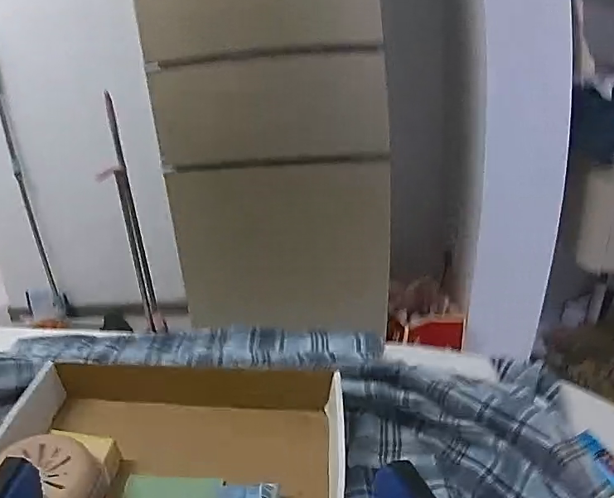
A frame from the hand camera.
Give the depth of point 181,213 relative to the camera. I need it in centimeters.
118.4
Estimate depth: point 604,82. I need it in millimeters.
1150
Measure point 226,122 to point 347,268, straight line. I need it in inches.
17.6
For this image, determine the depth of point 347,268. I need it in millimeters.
1243
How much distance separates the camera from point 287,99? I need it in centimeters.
107.4
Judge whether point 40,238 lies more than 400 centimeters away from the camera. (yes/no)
No
